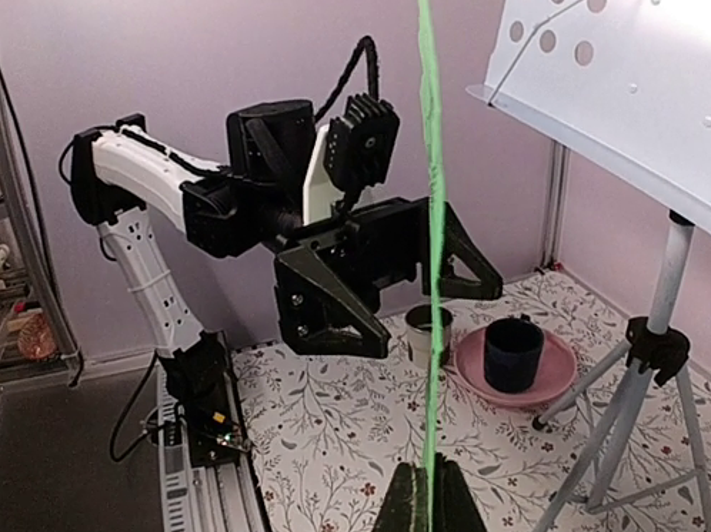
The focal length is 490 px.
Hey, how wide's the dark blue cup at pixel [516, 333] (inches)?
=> 3.2 inches
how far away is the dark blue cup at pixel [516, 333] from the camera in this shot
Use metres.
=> 0.743 metres
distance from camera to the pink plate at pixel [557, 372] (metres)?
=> 0.732 metres
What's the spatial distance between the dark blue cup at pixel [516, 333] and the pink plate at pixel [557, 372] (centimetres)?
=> 9.5 centimetres
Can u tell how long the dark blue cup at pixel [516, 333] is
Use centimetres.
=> 11.6 centimetres
